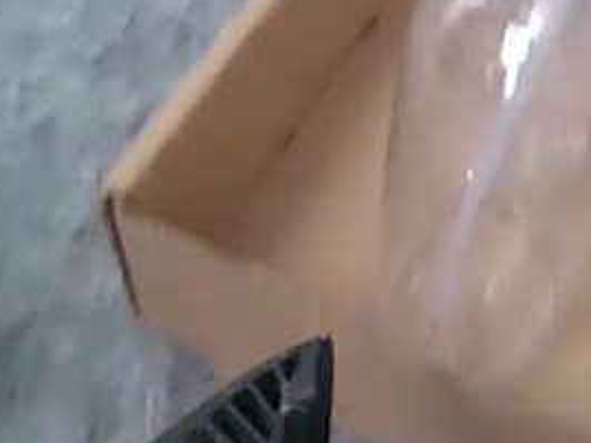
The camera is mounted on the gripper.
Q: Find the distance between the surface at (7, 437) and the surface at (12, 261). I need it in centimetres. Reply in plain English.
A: 3.7 centimetres
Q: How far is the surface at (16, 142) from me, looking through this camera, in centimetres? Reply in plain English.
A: Maybe 22.9 centimetres.
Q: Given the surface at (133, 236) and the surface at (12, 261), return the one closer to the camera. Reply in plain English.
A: The surface at (133, 236) is the nearer one.
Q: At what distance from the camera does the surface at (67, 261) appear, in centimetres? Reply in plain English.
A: It's 21.5 centimetres away.
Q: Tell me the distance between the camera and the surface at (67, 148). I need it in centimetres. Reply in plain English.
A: About 22.8 centimetres.
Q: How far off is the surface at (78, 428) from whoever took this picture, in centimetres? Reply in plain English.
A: Estimated at 19.9 centimetres.
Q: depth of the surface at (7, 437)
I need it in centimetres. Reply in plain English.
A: 19.9 centimetres or so.
